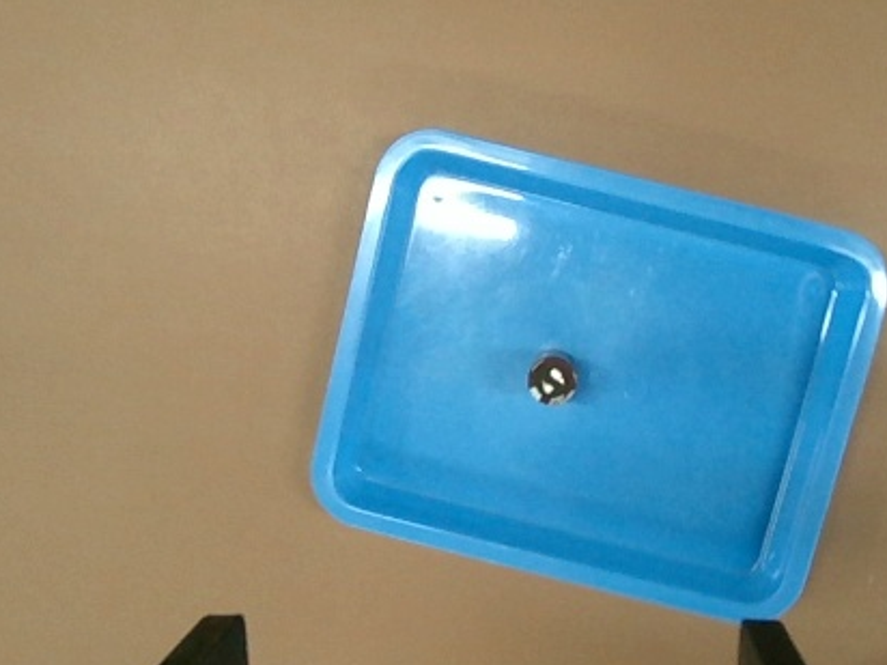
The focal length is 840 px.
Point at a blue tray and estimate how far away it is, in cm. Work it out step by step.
Position in the image: (717, 321)
Edge pixels: (345, 315), (845, 439)
Apparent span = √((845 - 345)² + (439 - 315)²) = 515 px
True span ≈ 33.2 cm
Distance = focal length × true span / apparent span = 840 × 33.2 / 515 = 54.2 cm
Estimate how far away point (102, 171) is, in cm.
55.5
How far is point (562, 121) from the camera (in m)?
0.545
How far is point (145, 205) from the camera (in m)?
0.557
